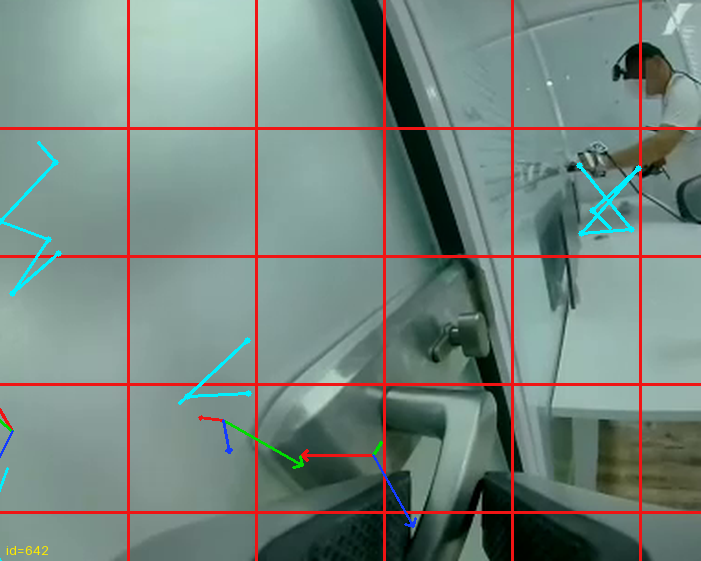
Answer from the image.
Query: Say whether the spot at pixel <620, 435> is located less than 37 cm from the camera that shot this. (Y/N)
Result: N
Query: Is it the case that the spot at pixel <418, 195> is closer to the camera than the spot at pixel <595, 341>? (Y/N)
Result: Y
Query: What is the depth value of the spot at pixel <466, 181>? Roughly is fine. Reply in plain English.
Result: Around 20 cm.
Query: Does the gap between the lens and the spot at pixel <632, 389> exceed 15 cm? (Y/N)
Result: Y
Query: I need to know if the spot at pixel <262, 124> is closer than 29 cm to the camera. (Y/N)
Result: Y
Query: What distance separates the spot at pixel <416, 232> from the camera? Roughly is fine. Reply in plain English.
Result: It's roughly 20 cm from the lens.
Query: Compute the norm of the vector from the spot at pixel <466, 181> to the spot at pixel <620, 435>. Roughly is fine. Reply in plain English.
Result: The distance is about 127 cm.
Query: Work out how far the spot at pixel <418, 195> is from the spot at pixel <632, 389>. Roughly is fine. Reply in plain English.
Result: That's roughly 44 cm.
